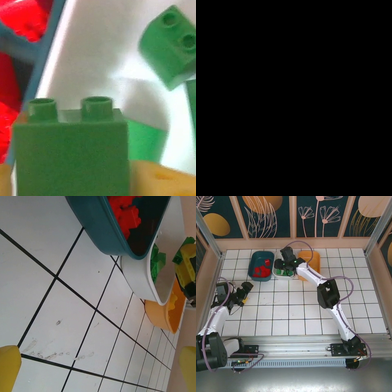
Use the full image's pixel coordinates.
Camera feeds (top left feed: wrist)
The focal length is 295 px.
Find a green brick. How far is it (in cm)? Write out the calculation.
Pixel: (71, 174)
Opposite edges: (16, 173), (129, 170)
Size in the image = √((129 − 16)² + (173 − 170)²) = 113 px
Real size ≈ 2.9 cm
Depth = focal length × real size / size in the image = 295 × 2.9 / 113 = 7.6 cm
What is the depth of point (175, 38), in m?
0.152
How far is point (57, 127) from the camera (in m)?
0.077
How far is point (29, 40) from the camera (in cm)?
22.3
